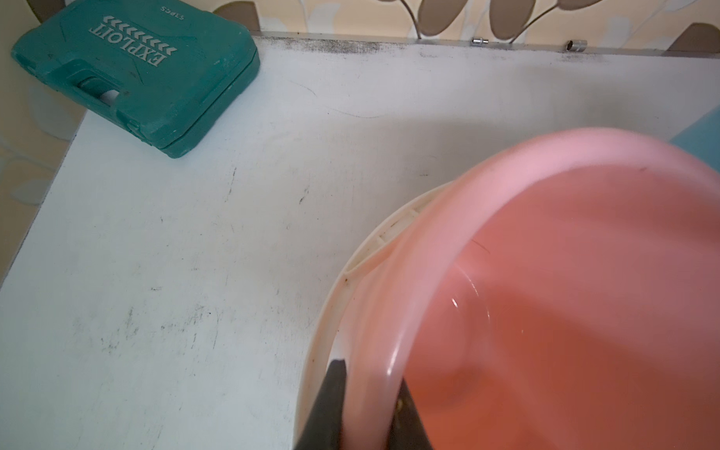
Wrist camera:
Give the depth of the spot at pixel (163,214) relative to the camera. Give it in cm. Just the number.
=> 32.2
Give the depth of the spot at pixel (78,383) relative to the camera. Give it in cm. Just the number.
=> 26.0
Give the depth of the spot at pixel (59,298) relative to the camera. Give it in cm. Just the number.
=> 28.8
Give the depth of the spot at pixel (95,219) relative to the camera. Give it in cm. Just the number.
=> 31.9
